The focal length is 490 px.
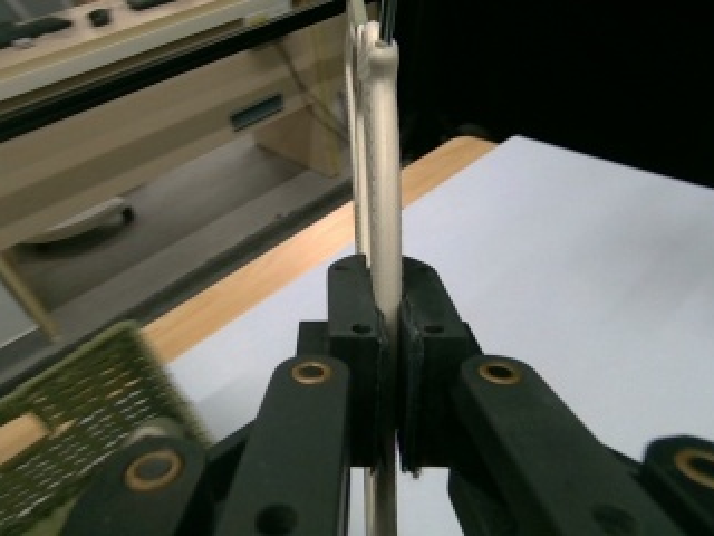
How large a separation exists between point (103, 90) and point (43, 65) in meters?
0.297

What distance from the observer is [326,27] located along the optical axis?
1.642 metres

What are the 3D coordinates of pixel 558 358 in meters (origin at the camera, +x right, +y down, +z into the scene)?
(0.178, 0.080, 0.439)

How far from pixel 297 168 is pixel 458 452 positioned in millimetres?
2031

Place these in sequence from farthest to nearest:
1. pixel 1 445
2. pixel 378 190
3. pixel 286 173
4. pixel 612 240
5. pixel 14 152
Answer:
pixel 286 173 > pixel 14 152 > pixel 612 240 > pixel 1 445 > pixel 378 190

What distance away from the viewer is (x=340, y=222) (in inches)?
26.65

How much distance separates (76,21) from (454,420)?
1665 mm

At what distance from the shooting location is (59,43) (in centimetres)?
118.6

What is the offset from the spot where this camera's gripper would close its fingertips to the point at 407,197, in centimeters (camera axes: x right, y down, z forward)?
(6.8, -10.8, 58.4)

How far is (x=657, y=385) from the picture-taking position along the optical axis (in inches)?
16.08

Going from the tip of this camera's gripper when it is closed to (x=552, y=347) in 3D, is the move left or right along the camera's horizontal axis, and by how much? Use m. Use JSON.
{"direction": "right", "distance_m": 0.174}

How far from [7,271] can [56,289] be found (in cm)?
34.4

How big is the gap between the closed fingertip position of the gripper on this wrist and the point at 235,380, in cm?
38.2

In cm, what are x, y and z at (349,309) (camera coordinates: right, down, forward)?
(-0.2, 0.7, 8.6)

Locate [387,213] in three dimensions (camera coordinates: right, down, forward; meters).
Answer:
(0.005, -0.009, 0.085)

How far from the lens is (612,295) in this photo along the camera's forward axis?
0.489 metres

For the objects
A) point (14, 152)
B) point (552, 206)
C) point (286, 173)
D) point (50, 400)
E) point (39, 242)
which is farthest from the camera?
point (286, 173)

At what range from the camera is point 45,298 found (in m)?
1.577

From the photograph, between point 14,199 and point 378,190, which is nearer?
point 378,190

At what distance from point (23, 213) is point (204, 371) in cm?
112.6

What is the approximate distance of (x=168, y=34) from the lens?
1266 millimetres

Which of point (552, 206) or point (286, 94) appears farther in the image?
point (286, 94)

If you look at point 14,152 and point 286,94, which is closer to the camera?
point 14,152

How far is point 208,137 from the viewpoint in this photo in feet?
5.048

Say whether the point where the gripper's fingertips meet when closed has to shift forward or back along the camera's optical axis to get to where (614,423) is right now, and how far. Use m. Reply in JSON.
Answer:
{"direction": "forward", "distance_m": 0.274}

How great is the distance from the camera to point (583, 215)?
59.3 centimetres

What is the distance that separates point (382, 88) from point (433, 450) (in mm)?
62
